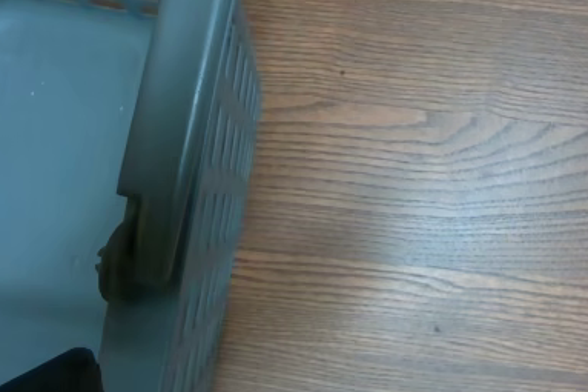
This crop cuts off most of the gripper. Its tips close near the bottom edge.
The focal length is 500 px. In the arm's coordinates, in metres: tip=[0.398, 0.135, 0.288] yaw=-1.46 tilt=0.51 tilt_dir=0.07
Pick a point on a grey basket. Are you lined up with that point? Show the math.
Grey basket: pixel (63, 79)
Spot straight below the gripper: (348, 263)
Gap right in the image ~ -0.225 m
Gap up in the image ~ 0.142 m
Image right, in the arm's axes = (cos(yaw), sin(yaw)) = (cos(-1.46), sin(-1.46)) = (0.111, -0.994)
Image up, in the arm's axes = (-sin(yaw), cos(yaw)) = (0.994, 0.111)
Move = gap right * image right + gap up * image up = -0.225 * (0.111, -0.994) + 0.142 * (0.994, 0.111) = (0.116, 0.239) m
Goal = tip + move = (0.398, 0.135) + (0.116, 0.239) = (0.514, 0.374) m
Length of the move = sqrt(0.116**2 + 0.239**2) = 0.266 m
Lined up (within 0.02 m)? 0.266 >= 0.02, so no
